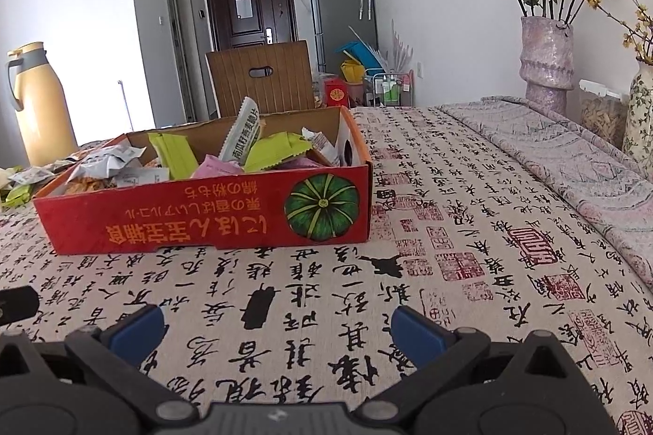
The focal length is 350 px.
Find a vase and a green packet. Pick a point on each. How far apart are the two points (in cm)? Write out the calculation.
Vase: at (547, 57), depth ≈ 48.1 cm
Green packet: at (271, 150), depth ≈ 28.2 cm
Offset across the image ≈ 60.9 cm
Depth offset = 48.1 - 28.2 = 19.9 cm
Straight-line distance = √(offset across the image² + depth offset²) = √(60.9² + 19.9²) = 64.1 cm
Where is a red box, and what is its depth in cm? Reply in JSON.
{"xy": [268, 207], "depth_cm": 27.4}
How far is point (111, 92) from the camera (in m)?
2.638
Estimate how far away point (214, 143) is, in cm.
48.0
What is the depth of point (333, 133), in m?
0.460
